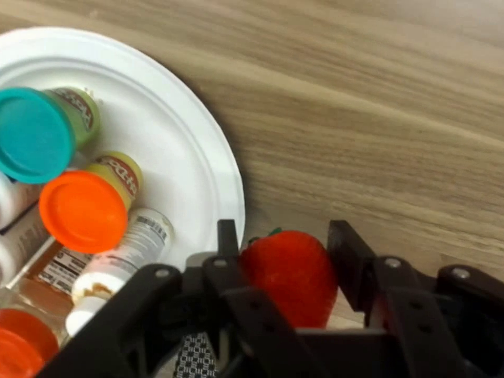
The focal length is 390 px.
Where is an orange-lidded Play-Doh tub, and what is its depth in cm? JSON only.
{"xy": [84, 213], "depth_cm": 21.6}
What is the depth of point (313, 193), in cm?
25.1
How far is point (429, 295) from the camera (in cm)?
10.0
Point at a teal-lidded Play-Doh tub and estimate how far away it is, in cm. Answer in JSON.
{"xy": [27, 135], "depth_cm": 20.3}
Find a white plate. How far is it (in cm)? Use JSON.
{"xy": [175, 136], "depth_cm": 24.4}
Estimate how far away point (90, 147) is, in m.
0.261
